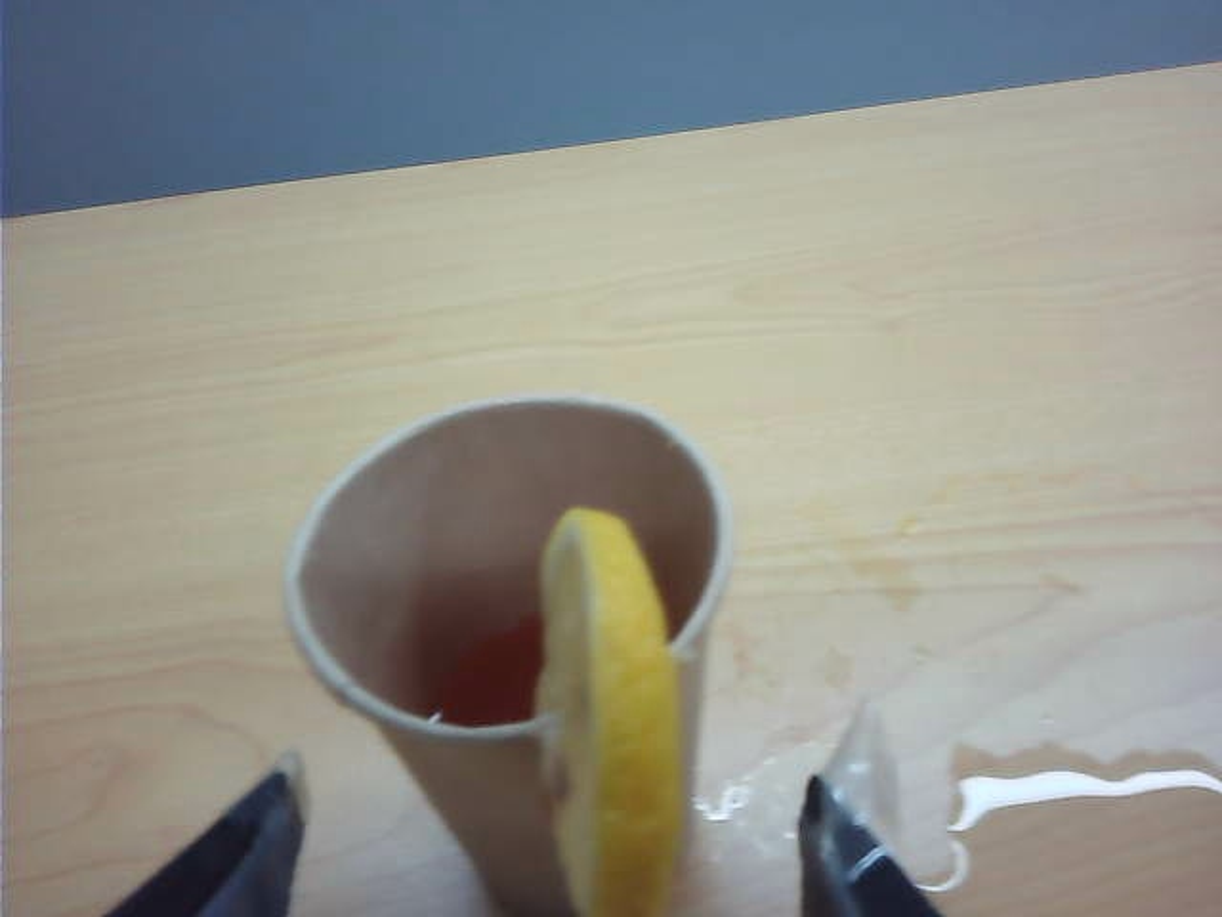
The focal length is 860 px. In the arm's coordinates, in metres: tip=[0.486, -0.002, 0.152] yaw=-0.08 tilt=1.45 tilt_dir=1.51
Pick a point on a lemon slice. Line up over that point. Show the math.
Lemon slice: at (611, 717)
Spot straight below the gripper: (543, 811)
Gap right in the picture ≈ 0.010 m
Gap up in the picture ≈ 0.000 m
Picture right, in the arm's axes = (cos(yaw), sin(yaw)) = (cos(-0.08), sin(-0.08)) = (0.997, -0.080)
Picture up, in the arm's axes = (-sin(yaw), cos(yaw)) = (0.080, 0.997)
Move = gap right × picture right + gap up × picture up = 0.010 × (0.997, -0.080) + 0.000 × (0.080, 0.997) = (0.010, -0.001) m
Goal = tip + move = (0.486, -0.002) + (0.010, -0.001) = (0.496, -0.003) m
Distance to move = √(0.010² + (-0.001)²) = 0.010 m
Lined up before the move (within 0.02 m)? 0.010 < 0.02, so yes
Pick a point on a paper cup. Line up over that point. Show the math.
Paper cup: at (411, 575)
Spot straight below the gripper: (543, 811)
Gap right in the picture ≈ -0.038 m
Gap up in the picture ≈ 0.070 m
Picture right, in the arm's axes = (cos(yaw), sin(yaw)) = (cos(-0.08), sin(-0.08)) = (0.997, -0.080)
Picture up, in the arm's axes = (-sin(yaw), cos(yaw)) = (0.080, 0.997)
Move = gap right × picture right + gap up × picture up = -0.038 × (0.997, -0.080) + 0.070 × (0.080, 0.997) = (-0.032, 0.073) m
Goal = tip + move = (0.486, -0.002) + (-0.032, 0.073) = (0.454, 0.071) m
Distance to move = √((-0.032)² + 0.073²) = 0.080 m
Lined up before the move (within 0.02 m)? 0.080 ≥ 0.02, so no
